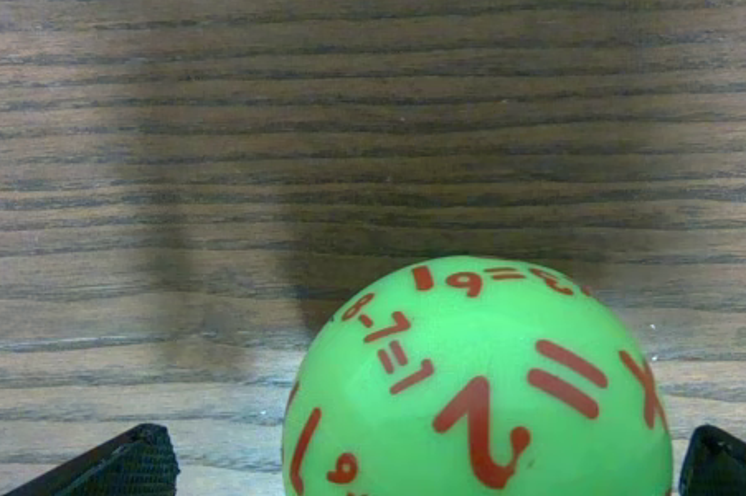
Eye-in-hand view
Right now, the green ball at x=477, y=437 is 0.027 meters from the gripper tips.
